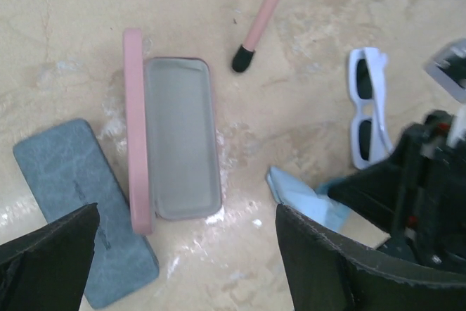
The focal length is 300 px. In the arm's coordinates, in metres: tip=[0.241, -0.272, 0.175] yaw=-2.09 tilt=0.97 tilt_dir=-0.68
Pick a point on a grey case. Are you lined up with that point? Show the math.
Grey case: pixel (60, 157)
Spot straight below the gripper: (157, 203)
Gap right in the picture ≈ -0.085 m
Gap up in the picture ≈ 0.039 m
Picture right, in the arm's axes = (cos(yaw), sin(yaw)) = (cos(-2.09), sin(-2.09)) = (-0.496, -0.868)
Picture up, in the arm's axes = (-sin(yaw), cos(yaw)) = (0.868, -0.496)
Move = gap right × picture right + gap up × picture up = -0.085 × (-0.496, -0.868) + 0.039 × (0.868, -0.496) = (0.076, 0.054) m
Target = tip + move = (0.241, -0.272) + (0.076, 0.054) = (0.317, -0.218) m
Length of the move = √(0.076² + 0.054²) = 0.093 m
Lined up (within 0.02 m)? 0.093 ≥ 0.02, so no
